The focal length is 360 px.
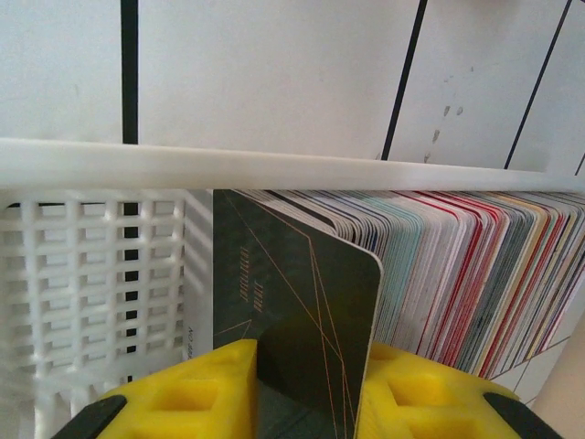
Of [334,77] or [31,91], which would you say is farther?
[334,77]

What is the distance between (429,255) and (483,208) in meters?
0.029

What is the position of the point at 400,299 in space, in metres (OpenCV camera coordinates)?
(0.029, 0.020, 0.095)

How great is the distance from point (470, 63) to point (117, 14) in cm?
14.2

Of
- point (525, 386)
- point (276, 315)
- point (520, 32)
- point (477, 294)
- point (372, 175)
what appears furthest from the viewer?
point (525, 386)

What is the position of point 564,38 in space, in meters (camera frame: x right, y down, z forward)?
(0.143, -0.097, 0.188)

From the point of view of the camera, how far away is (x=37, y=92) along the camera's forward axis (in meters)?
0.084

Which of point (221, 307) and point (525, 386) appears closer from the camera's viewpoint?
point (221, 307)

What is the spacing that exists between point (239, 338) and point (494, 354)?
0.122 meters

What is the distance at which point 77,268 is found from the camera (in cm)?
10.2

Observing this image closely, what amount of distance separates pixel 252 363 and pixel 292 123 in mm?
79

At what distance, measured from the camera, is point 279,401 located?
0.081m

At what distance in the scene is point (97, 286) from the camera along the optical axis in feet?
0.351

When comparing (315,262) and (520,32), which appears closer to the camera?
(315,262)

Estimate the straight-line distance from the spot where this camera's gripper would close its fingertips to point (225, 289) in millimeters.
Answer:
26

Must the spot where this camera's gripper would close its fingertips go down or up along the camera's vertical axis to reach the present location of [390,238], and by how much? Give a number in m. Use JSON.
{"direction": "up", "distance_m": 0.031}

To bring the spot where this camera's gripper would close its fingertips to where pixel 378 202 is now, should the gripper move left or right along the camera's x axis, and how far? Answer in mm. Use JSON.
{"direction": "right", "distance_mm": 21}

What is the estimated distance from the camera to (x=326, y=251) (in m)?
0.063

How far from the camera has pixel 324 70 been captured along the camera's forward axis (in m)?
0.122

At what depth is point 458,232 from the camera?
0.321 ft

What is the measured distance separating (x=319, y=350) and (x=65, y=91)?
8.5cm

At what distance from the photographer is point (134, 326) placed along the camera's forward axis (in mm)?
118

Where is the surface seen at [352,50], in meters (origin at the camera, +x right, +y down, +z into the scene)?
(0.021, -0.060, 0.125)

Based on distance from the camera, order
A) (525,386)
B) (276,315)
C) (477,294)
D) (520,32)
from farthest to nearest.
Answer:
(525,386), (520,32), (477,294), (276,315)

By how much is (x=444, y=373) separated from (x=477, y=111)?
14.7 cm

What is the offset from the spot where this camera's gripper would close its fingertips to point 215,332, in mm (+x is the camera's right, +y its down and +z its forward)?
(-24, -3, 11)

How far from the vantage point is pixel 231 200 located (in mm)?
83
